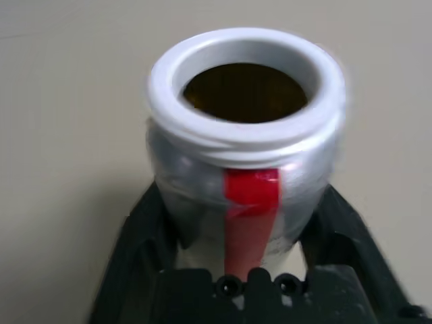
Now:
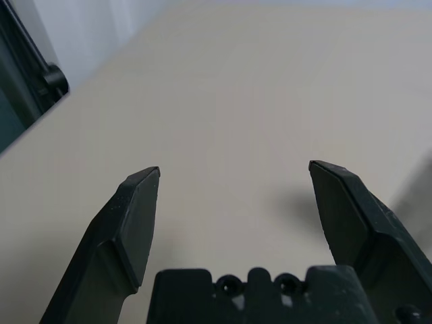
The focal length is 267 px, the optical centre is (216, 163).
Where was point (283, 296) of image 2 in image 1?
on the gripper
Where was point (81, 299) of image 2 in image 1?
on the gripper
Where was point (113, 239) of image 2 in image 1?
on the gripper
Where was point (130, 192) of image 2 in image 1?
on the gripper
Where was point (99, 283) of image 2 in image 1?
on the gripper
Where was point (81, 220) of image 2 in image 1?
out of view
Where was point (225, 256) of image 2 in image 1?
out of view
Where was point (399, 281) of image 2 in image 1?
on the gripper
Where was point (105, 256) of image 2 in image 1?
on the gripper
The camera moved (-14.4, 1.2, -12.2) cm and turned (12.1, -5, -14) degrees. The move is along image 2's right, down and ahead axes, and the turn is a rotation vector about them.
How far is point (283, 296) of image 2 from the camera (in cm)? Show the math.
In image 1: it moves with the camera, so can't triangulate
Estimated depth ≈ 5.8 cm
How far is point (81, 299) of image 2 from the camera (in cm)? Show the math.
In image 1: it moves with the camera, so can't triangulate
Estimated depth ≈ 6.5 cm
